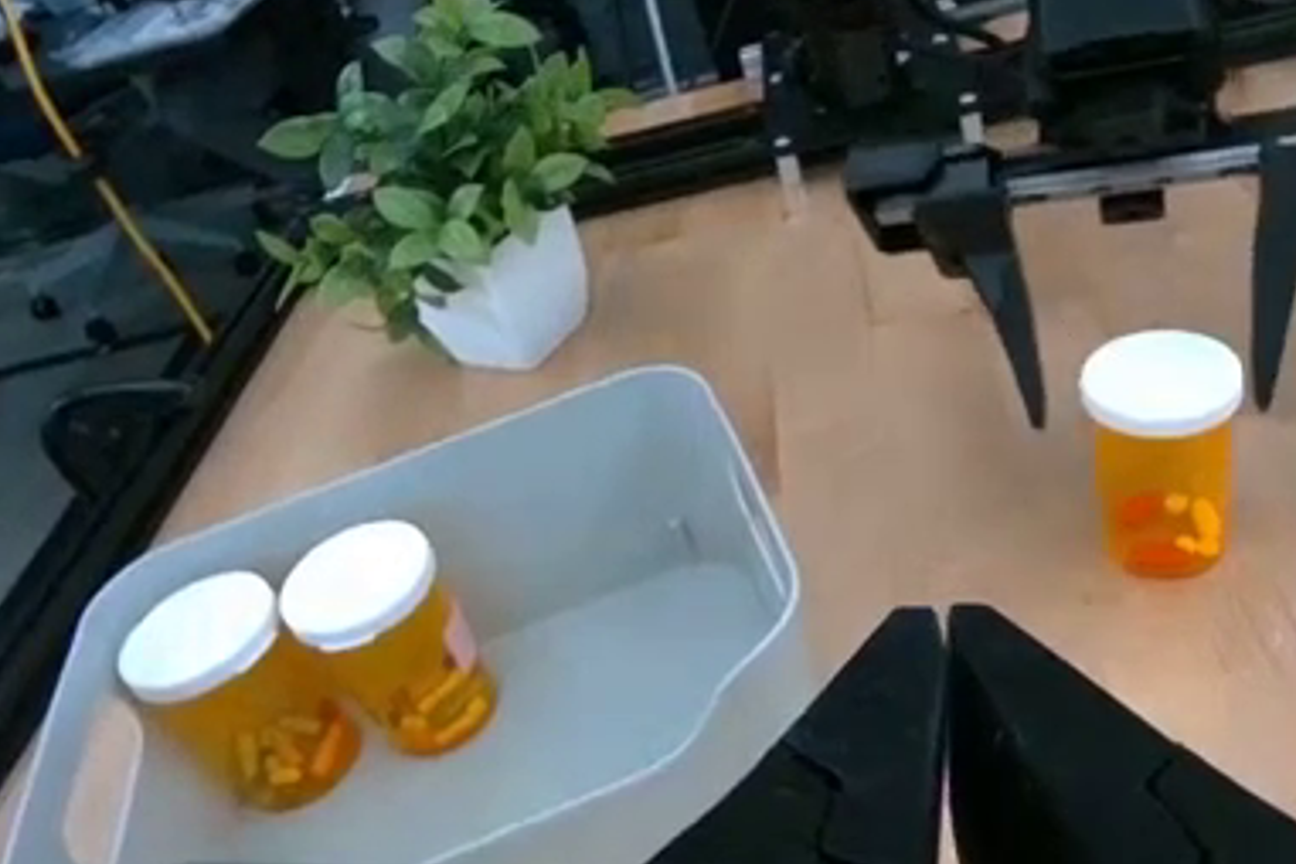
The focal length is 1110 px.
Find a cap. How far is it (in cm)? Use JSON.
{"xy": [202, 637], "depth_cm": 32.0}
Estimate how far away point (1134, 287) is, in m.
0.472
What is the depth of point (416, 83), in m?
0.451
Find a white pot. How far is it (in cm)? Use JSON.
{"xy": [511, 314], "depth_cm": 49.5}
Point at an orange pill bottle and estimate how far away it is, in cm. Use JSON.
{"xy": [1161, 375], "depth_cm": 32.2}
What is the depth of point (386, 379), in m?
0.550
